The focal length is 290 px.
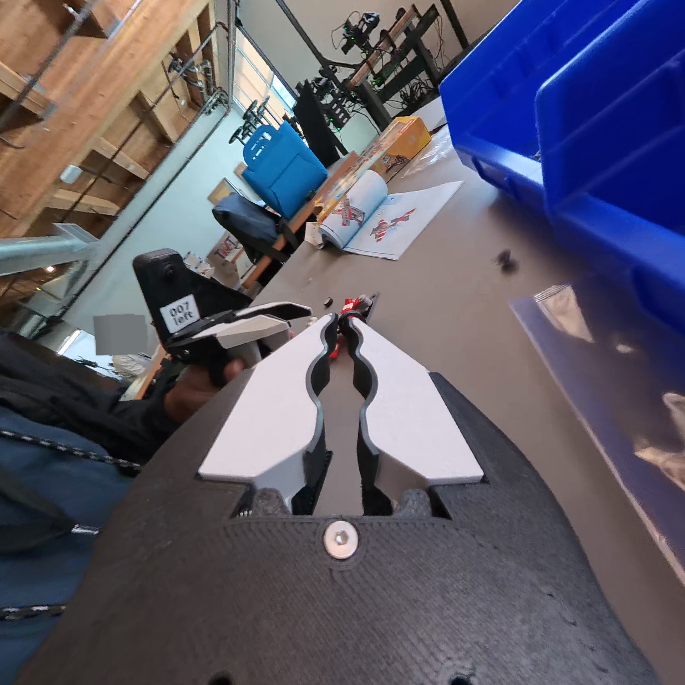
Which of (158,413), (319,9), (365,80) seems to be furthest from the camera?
(319,9)

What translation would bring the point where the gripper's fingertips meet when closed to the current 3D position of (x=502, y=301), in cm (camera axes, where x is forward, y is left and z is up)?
(5.5, -11.7, 1.5)

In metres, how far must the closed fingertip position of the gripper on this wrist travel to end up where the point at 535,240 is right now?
0.175

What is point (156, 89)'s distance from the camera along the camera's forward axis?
191.18 inches

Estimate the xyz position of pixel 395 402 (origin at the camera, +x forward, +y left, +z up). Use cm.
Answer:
(8.4, -1.5, -1.8)

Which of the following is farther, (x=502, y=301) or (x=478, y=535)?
(x=502, y=301)

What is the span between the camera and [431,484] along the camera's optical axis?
6.4cm

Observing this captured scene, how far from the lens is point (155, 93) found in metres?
4.866

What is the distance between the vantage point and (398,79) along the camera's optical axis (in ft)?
8.967

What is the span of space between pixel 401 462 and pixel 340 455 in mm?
176

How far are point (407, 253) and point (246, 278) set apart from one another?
41.34 inches

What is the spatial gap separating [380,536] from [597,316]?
175 mm

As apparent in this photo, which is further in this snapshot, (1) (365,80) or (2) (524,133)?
(1) (365,80)

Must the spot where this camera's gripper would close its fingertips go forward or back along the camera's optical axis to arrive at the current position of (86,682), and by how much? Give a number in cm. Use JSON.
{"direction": "back", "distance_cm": 11.7}

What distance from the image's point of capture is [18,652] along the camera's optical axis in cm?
17.5

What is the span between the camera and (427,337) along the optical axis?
0.790ft

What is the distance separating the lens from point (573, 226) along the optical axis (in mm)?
139

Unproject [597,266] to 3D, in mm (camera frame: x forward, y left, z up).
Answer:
(138, -122, 36)

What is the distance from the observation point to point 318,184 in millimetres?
1327

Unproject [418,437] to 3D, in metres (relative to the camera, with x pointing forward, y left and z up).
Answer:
(0.074, -0.020, -0.024)

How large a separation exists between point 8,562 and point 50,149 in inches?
211.24

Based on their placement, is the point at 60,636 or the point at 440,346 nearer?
the point at 60,636

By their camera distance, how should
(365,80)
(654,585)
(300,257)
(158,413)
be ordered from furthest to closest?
(365,80) → (300,257) → (158,413) → (654,585)

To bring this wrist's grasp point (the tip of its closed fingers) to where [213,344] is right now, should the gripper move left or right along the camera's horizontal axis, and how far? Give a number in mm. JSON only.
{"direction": "left", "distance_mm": 109}

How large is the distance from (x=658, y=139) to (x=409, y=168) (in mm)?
449

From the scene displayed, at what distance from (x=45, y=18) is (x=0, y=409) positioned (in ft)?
16.735

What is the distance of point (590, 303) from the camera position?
0.532ft
